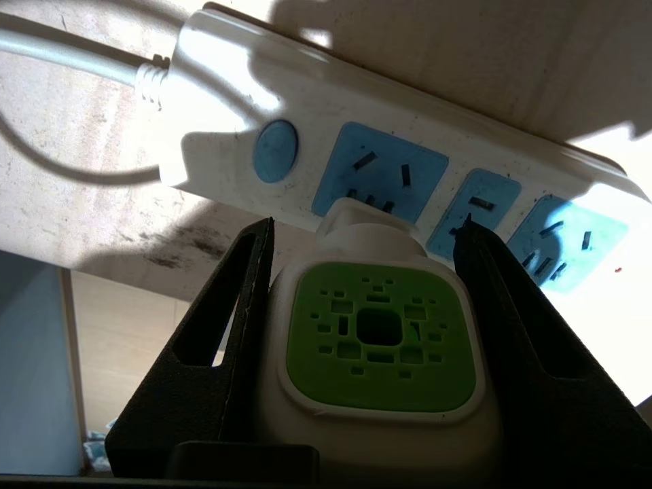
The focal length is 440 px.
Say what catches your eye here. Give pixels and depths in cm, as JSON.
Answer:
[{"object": "long white blue-socketed power strip", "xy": [219, 82], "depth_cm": 13.8}]

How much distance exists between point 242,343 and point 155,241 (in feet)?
0.40

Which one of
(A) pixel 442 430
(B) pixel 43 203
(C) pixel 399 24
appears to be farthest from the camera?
(B) pixel 43 203

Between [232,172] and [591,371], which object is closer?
[591,371]

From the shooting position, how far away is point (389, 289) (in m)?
0.09

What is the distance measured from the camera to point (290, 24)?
14.3cm

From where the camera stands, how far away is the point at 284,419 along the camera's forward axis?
0.08 metres

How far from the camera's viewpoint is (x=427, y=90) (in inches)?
5.99

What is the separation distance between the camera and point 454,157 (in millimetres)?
146

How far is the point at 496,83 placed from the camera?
149 mm

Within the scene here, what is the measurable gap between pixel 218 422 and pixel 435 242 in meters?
0.11

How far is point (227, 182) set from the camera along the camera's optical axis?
0.15 meters

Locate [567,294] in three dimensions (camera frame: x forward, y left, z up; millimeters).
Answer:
(177, -98, -20)

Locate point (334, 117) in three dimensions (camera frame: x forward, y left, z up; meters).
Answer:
(0.140, -0.003, 0.040)

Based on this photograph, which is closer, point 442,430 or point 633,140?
point 442,430

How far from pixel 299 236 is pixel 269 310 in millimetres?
82

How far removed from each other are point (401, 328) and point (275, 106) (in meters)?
0.09

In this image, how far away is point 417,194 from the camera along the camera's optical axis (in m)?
0.15
